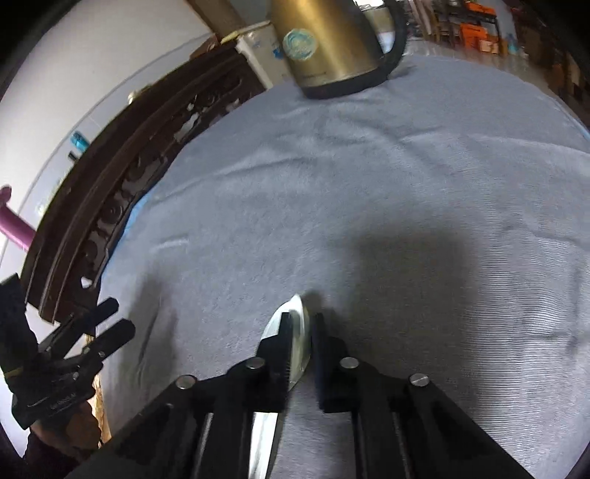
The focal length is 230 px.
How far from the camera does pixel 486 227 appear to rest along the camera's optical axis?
0.10 meters

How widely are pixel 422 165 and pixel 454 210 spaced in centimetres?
4.9

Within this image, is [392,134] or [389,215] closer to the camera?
[389,215]

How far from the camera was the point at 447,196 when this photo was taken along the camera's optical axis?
0.12 meters

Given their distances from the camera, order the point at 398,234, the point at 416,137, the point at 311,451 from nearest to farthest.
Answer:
the point at 311,451
the point at 398,234
the point at 416,137

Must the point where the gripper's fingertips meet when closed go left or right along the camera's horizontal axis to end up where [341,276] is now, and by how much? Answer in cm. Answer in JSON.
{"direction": "right", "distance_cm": 2.4}

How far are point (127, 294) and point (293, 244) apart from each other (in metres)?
0.26

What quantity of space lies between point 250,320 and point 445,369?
0.396 feet

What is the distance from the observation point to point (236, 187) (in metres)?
0.23

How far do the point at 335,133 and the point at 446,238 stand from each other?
161 mm

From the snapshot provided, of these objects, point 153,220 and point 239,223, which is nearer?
point 239,223

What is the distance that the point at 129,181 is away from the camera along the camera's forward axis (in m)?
0.38

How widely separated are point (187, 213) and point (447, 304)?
0.936 feet

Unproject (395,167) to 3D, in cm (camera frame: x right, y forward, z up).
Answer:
(7.5, 15.4, 7.2)

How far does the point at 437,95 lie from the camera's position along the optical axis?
0.585 ft

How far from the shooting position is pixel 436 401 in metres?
0.06

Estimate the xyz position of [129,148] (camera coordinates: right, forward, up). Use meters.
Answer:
(-0.379, 0.357, 0.249)

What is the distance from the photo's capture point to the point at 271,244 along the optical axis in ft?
0.56

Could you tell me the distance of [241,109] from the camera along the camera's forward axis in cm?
41.4

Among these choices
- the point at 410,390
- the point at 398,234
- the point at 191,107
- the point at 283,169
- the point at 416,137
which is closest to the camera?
the point at 410,390

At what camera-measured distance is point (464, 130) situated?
5.54 inches

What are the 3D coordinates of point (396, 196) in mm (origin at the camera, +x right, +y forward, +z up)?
(68, 142, 44)

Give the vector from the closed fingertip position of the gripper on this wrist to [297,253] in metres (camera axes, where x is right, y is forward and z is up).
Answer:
(-0.002, 0.026, 0.041)

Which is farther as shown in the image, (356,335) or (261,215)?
(261,215)

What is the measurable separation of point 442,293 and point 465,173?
9.6 centimetres

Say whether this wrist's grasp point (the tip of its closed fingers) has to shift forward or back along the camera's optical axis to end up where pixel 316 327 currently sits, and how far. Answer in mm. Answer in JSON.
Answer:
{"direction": "back", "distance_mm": 24}

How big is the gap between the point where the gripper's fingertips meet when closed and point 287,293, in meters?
0.02
